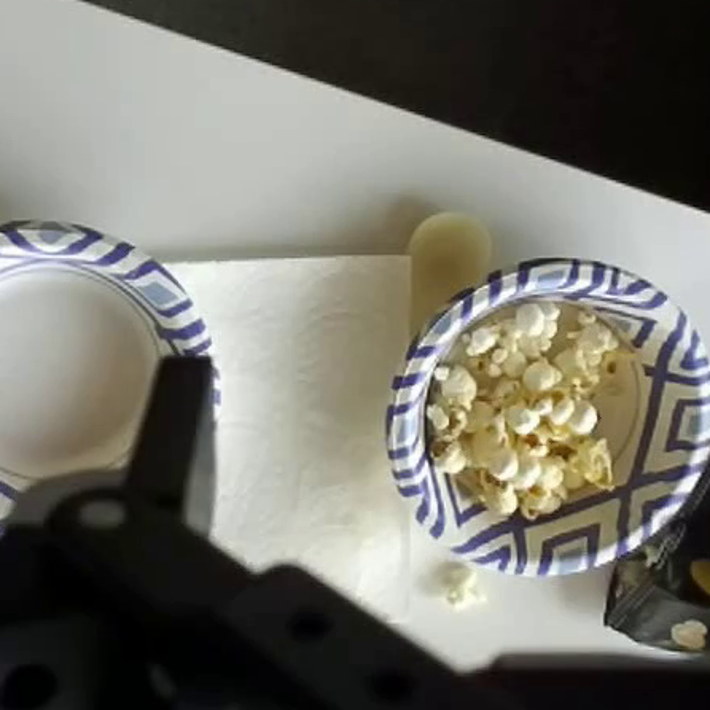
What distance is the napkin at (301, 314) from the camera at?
about 52.8 centimeters
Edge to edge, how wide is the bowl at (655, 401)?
about 15.0 centimeters
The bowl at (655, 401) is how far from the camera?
about 53.9 centimeters
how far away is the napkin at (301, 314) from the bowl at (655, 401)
about 16.8 centimeters
